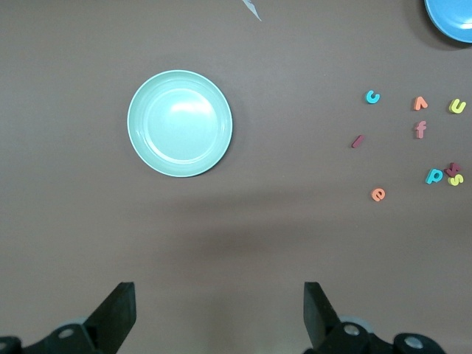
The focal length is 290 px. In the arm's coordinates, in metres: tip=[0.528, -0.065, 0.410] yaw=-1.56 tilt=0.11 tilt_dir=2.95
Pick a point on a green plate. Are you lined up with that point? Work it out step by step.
Green plate: pixel (179, 113)
Spot straight below the gripper: (237, 170)
Error right in the picture ~ -0.110 m
Error up in the picture ~ 0.112 m
Picture right, in the arm's axes = (cos(yaw), sin(yaw)) = (cos(-1.56), sin(-1.56)) = (0.011, -1.000)
Picture up, in the arm's axes = (-sin(yaw), cos(yaw)) = (1.000, 0.011)
Move = error right * picture right + error up * picture up = -0.110 * (0.011, -1.000) + 0.112 * (1.000, 0.011) = (0.111, 0.111) m
Goal = tip + move = (0.528, -0.065) + (0.111, 0.111) = (0.639, 0.046) m
Distance to move = sqrt(0.111**2 + 0.111**2) = 0.157 m
Lined up (within 0.02 m)? 0.157 >= 0.02, so no
